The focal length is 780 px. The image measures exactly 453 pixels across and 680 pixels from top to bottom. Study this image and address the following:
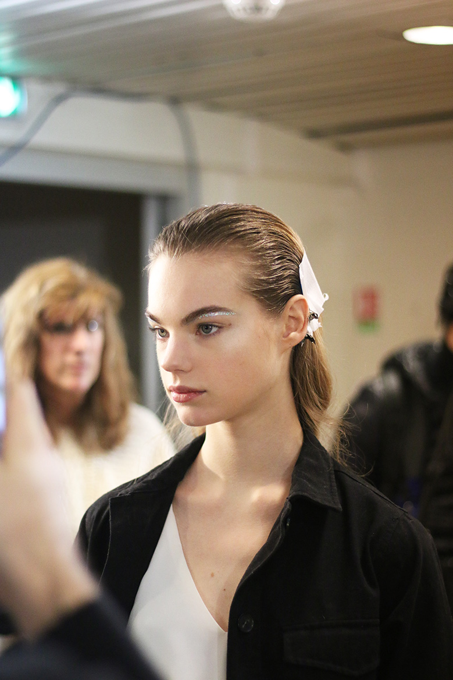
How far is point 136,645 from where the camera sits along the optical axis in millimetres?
528

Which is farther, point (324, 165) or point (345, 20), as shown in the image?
point (324, 165)

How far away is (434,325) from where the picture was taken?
3.95 meters

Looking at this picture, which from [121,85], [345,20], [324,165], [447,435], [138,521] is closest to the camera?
[138,521]

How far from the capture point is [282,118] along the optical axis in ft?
10.2

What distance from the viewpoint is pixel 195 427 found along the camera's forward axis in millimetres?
1443

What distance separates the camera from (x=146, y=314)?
124 cm

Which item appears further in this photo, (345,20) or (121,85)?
(121,85)

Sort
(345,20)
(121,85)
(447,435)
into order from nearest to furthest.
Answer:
(345,20)
(447,435)
(121,85)

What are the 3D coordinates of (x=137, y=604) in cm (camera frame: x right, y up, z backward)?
(-14, -41, -122)

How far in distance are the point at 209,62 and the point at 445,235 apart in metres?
1.93

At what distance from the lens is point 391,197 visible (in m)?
4.00

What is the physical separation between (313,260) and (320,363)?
8.41ft

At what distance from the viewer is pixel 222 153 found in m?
3.20

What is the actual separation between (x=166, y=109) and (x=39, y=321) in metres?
1.09

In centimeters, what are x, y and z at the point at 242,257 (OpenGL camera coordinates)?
(3, 13, -121)

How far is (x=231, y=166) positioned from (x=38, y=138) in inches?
35.5

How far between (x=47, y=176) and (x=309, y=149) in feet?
4.24

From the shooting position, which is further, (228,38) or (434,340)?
(434,340)

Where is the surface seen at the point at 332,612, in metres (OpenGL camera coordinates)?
(0.16, -0.40, -1.15)

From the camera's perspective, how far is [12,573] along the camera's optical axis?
493 mm

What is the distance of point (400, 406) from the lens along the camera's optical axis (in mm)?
2371

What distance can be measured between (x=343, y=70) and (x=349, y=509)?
5.09 ft
